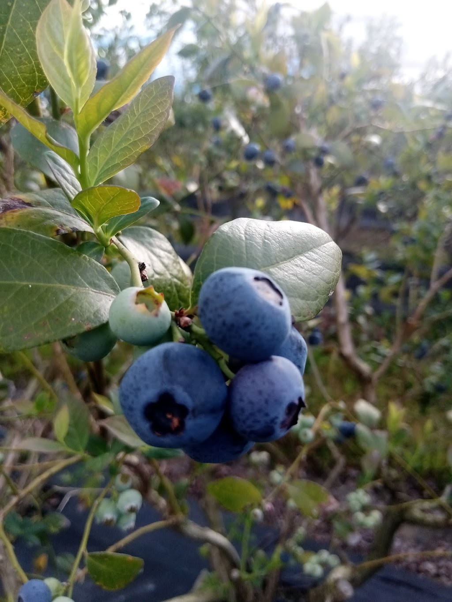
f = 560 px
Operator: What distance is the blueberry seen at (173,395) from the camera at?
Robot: 8.6 centimetres
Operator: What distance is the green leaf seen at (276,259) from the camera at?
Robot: 10.3 centimetres
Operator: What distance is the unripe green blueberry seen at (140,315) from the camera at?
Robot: 8.4 centimetres
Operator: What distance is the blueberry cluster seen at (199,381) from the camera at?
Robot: 8.5 centimetres
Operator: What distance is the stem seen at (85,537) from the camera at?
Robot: 17.2 centimetres
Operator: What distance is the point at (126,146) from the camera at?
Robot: 9.6 centimetres
